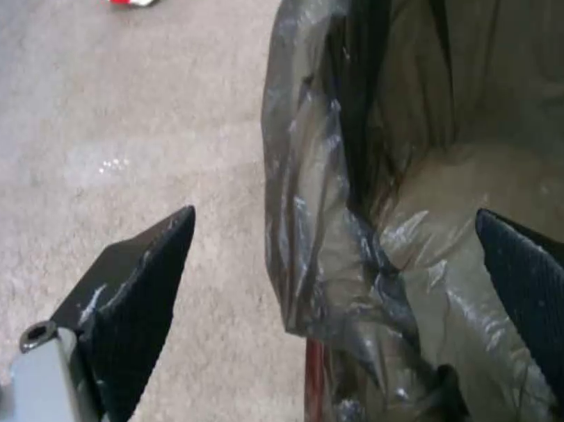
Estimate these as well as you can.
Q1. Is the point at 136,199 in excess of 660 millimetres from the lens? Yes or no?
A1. no

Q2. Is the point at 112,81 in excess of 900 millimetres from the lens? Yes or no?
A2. no

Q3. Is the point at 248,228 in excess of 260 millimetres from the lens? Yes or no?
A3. yes

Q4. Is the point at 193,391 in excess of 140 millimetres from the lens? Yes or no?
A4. yes

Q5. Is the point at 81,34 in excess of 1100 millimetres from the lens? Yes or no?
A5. no

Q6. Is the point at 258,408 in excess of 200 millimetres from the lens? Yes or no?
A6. yes

